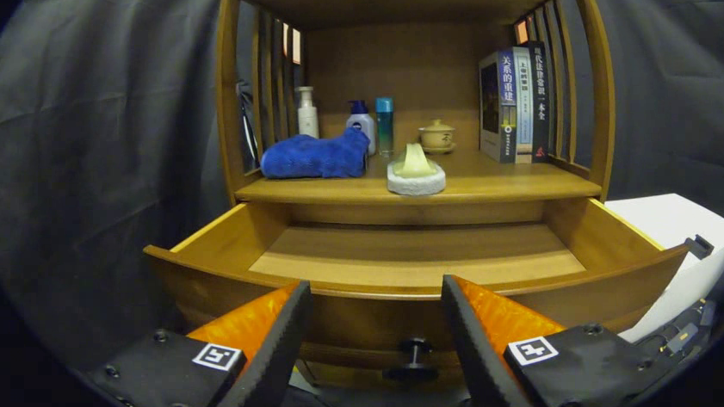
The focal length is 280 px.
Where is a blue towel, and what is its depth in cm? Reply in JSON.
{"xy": [305, 156], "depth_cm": 43.2}
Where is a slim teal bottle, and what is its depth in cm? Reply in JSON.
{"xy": [386, 138], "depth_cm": 64.5}
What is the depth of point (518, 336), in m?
0.075
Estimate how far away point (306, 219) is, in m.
0.519
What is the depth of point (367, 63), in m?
0.671
